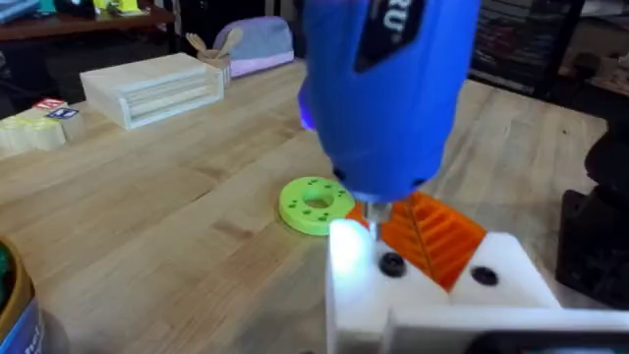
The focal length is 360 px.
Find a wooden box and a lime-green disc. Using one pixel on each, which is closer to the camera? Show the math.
Wooden box: at (142, 91), depth ≈ 55.0 cm
Lime-green disc: at (315, 200), depth ≈ 44.2 cm
Compare the depths: 44.2 < 55.0
Closer to the camera: lime-green disc
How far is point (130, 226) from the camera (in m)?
0.39
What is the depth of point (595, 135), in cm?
71.5
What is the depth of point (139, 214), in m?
0.40
